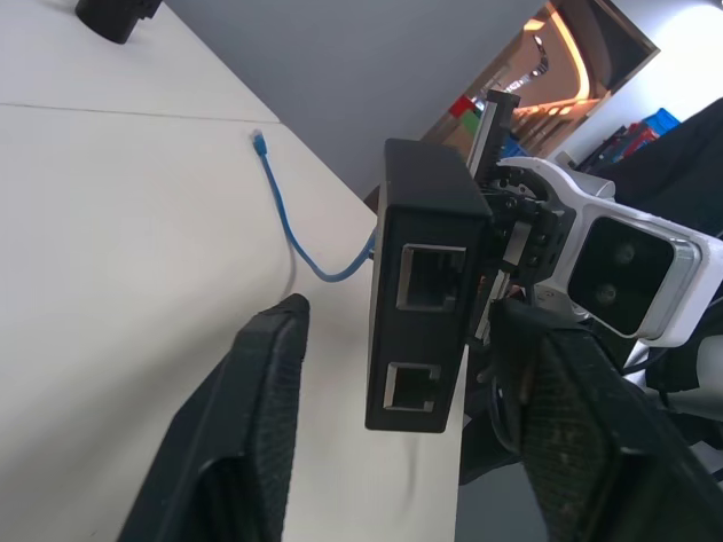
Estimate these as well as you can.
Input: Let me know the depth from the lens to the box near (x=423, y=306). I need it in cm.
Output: 10.0 centimetres
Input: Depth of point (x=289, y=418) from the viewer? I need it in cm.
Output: 7.9 centimetres
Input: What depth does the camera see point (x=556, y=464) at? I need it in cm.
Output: 6.9 centimetres
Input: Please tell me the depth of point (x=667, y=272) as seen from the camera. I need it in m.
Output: 0.147 metres
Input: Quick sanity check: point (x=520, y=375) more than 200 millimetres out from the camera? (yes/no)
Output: No
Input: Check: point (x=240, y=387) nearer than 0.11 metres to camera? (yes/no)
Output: Yes
